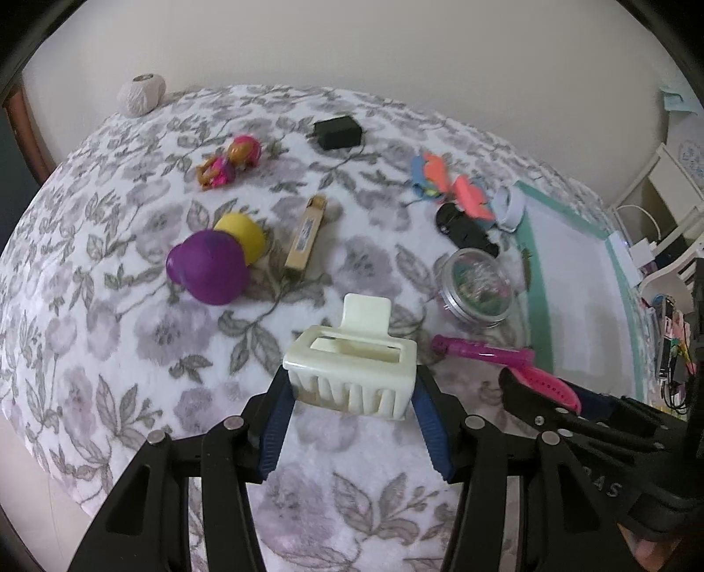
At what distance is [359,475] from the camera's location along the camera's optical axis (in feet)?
0.522

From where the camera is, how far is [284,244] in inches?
9.04

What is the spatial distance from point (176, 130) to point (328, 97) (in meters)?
0.263

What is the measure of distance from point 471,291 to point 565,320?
0.157 meters

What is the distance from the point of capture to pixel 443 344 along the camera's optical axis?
7.71 inches

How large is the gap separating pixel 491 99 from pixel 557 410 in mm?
550

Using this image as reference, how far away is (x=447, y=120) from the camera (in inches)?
15.43

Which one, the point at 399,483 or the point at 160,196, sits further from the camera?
the point at 160,196

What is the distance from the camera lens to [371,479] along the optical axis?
159mm

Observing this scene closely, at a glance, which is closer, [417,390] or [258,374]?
[417,390]

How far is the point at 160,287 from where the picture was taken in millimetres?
195

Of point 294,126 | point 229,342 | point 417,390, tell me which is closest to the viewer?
point 417,390

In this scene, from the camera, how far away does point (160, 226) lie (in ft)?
0.725

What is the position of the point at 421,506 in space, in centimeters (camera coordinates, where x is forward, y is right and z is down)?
(15.2, 5.2, 15.0)

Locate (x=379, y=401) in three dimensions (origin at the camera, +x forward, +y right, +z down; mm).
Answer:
(105, 12, 41)

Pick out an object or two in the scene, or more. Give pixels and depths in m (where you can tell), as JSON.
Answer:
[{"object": "small doll", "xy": [229, 160], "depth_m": 0.238}, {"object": "floral blanket", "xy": [110, 330]}, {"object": "cream hair clip", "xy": [352, 365], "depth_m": 0.103}]

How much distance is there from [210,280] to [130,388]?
0.391ft

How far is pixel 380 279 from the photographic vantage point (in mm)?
227
